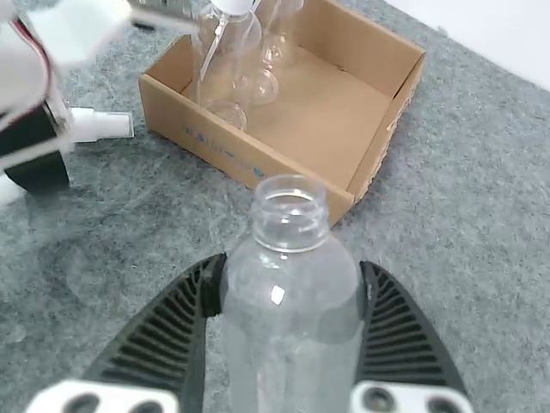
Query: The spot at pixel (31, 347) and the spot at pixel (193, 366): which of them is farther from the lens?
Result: spot at pixel (31, 347)
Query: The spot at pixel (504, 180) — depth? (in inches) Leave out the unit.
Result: 13.4
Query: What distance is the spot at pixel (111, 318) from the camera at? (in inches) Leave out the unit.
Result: 8.9
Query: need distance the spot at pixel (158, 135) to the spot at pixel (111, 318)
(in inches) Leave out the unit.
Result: 5.3
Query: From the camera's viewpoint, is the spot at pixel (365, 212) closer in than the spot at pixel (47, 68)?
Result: No.
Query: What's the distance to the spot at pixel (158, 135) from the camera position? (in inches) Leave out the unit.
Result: 11.5
